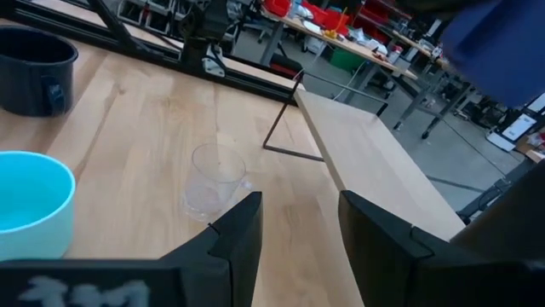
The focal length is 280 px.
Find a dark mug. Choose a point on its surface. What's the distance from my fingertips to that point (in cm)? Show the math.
Where the fingertips would meet: pixel (300, 201), depth: about 10.9 cm
Dark mug: pixel (38, 55), depth: about 39.9 cm
Ahead = object depth - fingertip depth = 39.9 - 10.9 = 29.0 cm
Right of the fingertips: about -35.5 cm
Down from the fingertips: about -16.3 cm
Total distance = sqrt(ahead^2 + right^2 + down^2) = sqrt(29.0^2 + (-35.5)^2 + (-16.3)^2) = 48.7 cm
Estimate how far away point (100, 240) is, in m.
0.304
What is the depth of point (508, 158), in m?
4.118
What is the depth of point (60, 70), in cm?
36.3
